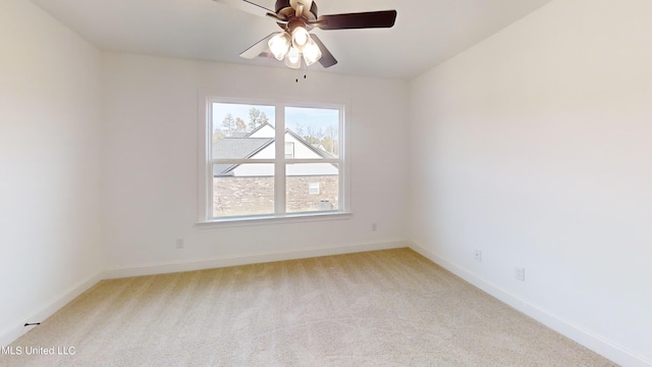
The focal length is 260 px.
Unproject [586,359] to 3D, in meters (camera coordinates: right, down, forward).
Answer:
(1.73, 1.17, 1.73)

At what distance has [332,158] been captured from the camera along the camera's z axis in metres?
3.77

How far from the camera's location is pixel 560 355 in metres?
1.76

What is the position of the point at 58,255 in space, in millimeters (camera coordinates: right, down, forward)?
(-2411, 648, 2336)

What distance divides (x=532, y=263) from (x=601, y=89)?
1416mm

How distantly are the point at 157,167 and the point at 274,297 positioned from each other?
2.01 meters

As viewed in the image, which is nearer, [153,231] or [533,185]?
[533,185]

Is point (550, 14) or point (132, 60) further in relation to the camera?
point (132, 60)

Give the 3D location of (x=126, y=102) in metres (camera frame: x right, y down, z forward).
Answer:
(-2.23, -0.91, 2.90)

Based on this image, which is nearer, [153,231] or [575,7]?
[575,7]

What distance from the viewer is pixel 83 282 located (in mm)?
2615

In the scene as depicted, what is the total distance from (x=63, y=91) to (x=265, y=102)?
6.27 feet

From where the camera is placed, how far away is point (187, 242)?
3145mm

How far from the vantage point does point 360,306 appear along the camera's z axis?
2361 mm

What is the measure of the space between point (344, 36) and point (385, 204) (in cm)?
234

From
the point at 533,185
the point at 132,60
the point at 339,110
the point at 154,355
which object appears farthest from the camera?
the point at 339,110

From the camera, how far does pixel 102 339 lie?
1901 mm

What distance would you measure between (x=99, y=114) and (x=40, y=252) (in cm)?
149

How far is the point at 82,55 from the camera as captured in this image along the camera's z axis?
2.56m

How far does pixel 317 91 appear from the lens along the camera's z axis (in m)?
3.54

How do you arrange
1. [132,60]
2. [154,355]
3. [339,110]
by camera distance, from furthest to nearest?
[339,110] → [132,60] → [154,355]

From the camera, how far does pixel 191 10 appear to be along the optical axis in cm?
213

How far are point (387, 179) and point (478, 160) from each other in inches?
52.9
